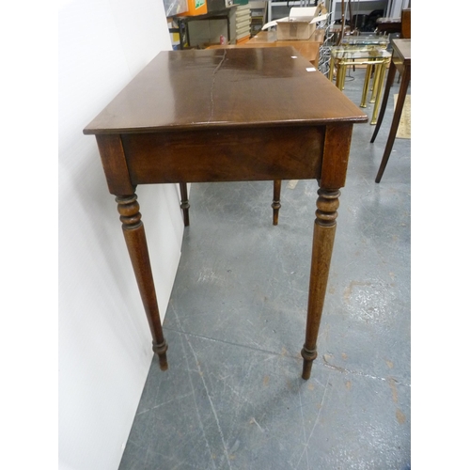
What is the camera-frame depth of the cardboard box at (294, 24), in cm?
199.9
